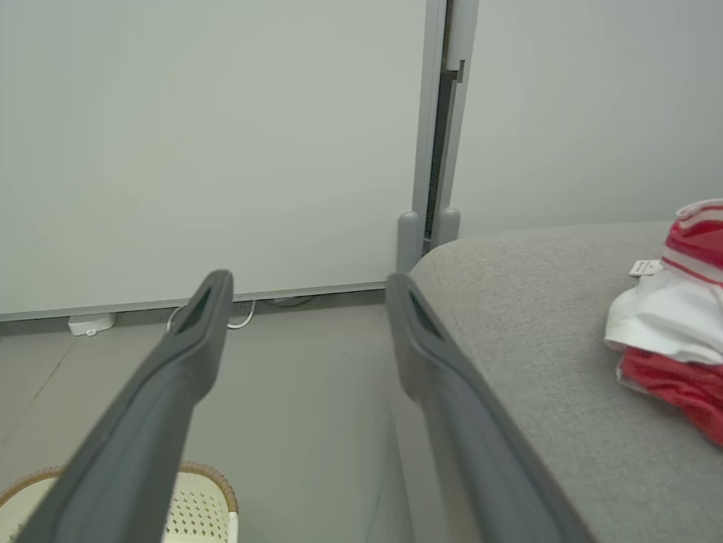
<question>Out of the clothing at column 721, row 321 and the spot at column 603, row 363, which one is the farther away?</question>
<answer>spot at column 603, row 363</answer>
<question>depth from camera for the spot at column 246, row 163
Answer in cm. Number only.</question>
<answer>65</answer>
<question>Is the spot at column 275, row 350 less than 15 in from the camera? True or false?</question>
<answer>False.</answer>
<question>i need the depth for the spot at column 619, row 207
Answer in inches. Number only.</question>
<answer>32</answer>
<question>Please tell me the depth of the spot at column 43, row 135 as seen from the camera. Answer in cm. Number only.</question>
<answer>57</answer>
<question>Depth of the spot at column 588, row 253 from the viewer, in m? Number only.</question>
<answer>0.42</answer>
